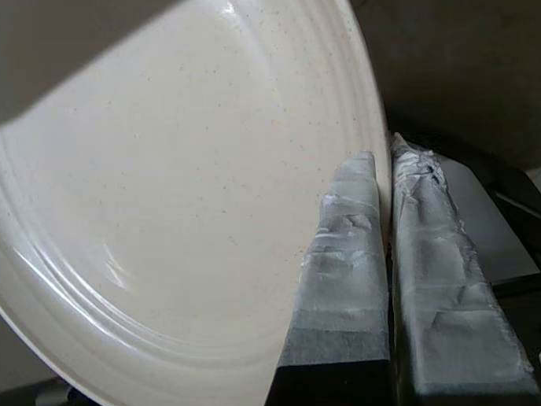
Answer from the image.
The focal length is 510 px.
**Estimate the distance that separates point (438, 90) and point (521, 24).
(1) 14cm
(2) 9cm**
1

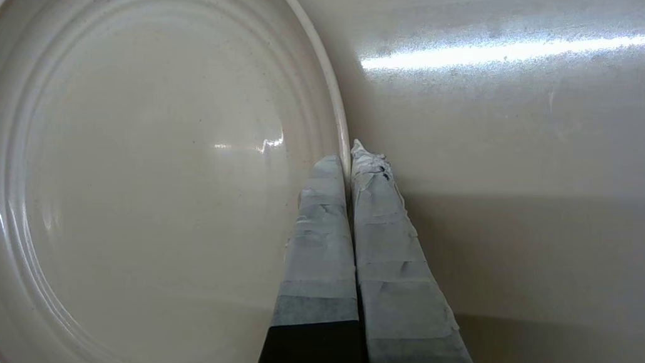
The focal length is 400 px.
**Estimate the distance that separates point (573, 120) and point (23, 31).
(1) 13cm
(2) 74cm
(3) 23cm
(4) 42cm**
3

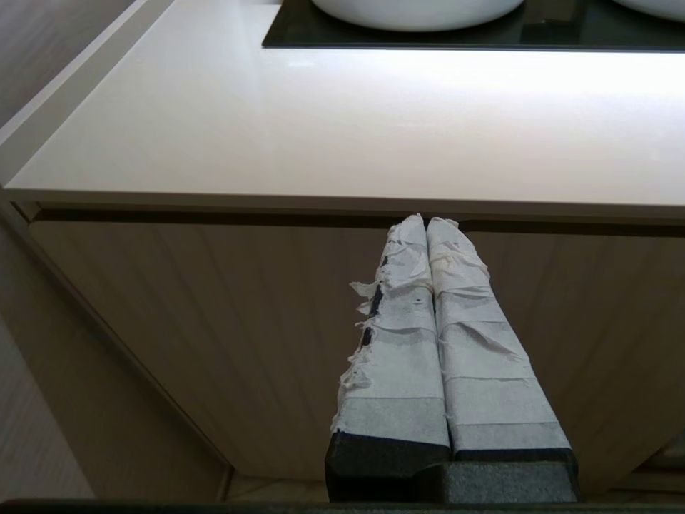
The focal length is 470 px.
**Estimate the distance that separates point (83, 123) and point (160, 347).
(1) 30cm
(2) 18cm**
1

